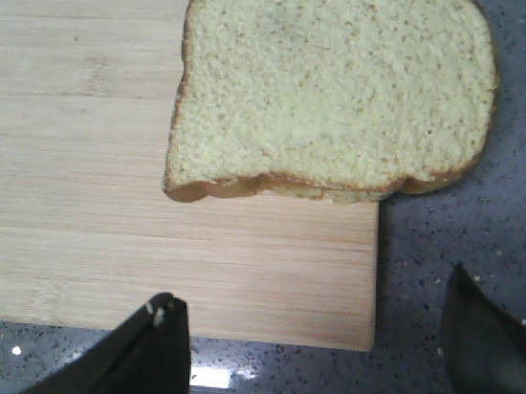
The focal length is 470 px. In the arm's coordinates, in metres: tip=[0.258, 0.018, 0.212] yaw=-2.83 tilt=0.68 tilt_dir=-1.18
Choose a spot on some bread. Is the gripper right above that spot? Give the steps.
Bread: at (342, 88)
Going straight down, the gripper lands at: (328, 334)
Gap right in the image ≈ 0.011 m
Gap up in the image ≈ 0.103 m
Image right, in the arm's axes = (cos(yaw), sin(yaw)) = (cos(-2.83), sin(-2.83)) = (-0.952, -0.307)
Image up, in the arm's axes = (-sin(yaw), cos(yaw)) = (0.307, -0.952)
Move = gap right × image right + gap up × image up = 0.011 × (-0.952, -0.307) + 0.103 × (0.307, -0.952) = (0.021, -0.101) m
Goal = tip + move = (0.258, 0.018) + (0.021, -0.101) = (0.279, -0.083) m
Length of the move = √(0.021² + (-0.101)²) = 0.103 m
Lined up (within 0.02 m)? 0.103 ≥ 0.02, so no
